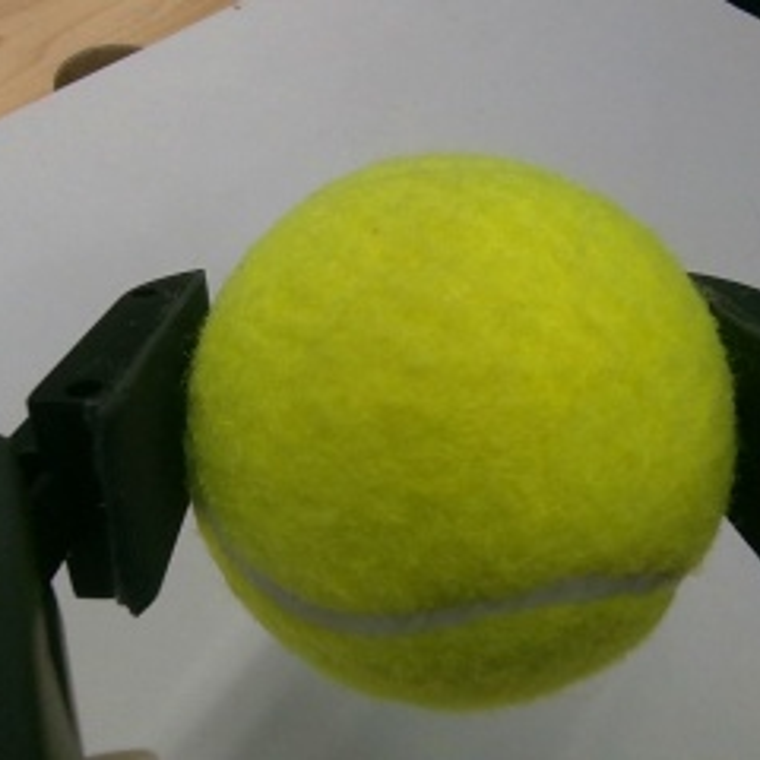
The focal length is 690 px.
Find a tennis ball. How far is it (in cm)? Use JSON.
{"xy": [457, 438], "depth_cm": 7.0}
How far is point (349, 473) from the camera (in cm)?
7.3
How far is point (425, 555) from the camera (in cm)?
7.2
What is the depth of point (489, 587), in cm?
7.3
